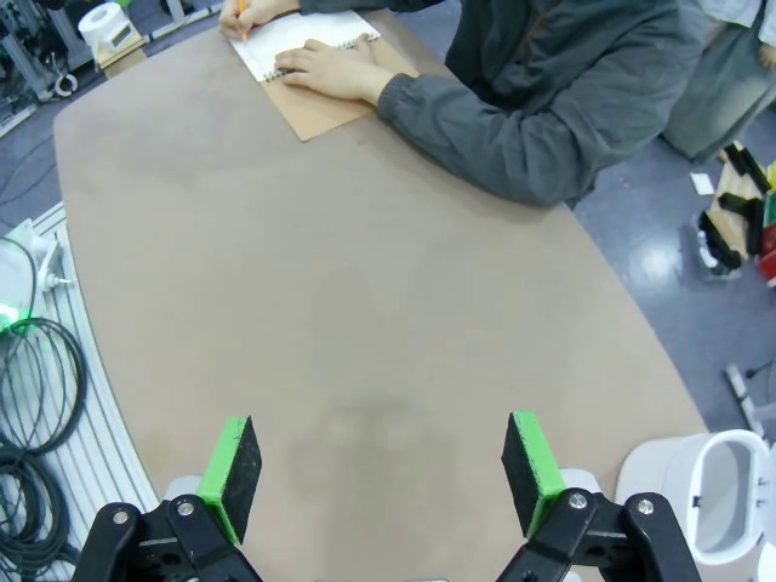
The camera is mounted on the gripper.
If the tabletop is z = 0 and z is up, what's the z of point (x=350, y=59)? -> 4.0 cm.
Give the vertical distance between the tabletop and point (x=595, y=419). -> 0.0 cm.
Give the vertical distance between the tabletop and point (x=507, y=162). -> 6.3 cm.
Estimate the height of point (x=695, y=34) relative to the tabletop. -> 23.6 cm.
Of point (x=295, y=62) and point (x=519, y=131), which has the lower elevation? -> Point (x=295, y=62).
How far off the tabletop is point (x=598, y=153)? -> 10.7 cm.
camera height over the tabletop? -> 45.4 cm.
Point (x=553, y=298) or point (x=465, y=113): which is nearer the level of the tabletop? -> Point (x=553, y=298).
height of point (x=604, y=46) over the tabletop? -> 16.3 cm.
